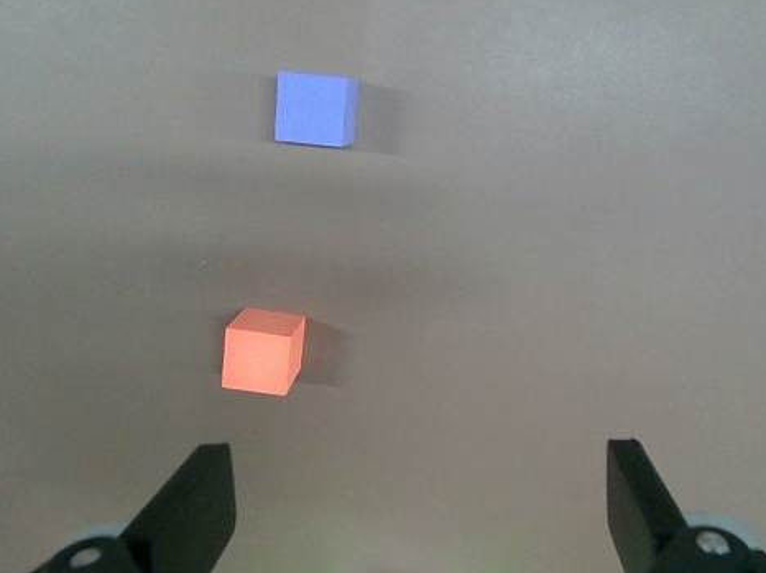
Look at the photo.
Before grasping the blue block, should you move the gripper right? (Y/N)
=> N
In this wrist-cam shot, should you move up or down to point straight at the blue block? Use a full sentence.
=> To be aimed dead at the blue block, I should move in my camera view up.
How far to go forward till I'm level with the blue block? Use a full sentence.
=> Measured along the approach axis, the fingertips are short of the blue block by 407mm.
